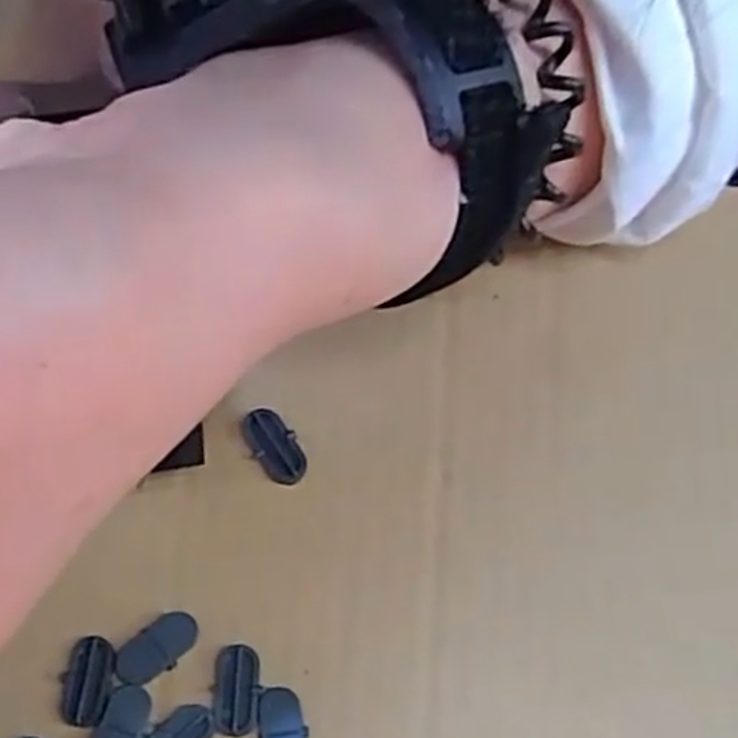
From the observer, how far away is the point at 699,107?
0.667 ft

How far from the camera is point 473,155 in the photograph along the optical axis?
0.164 meters

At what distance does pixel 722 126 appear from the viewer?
0.670 feet

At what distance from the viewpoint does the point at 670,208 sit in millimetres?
221

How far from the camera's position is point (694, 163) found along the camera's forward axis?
0.685ft

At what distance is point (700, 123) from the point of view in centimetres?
20.5

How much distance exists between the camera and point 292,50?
0.523 feet

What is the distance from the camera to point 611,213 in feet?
0.683
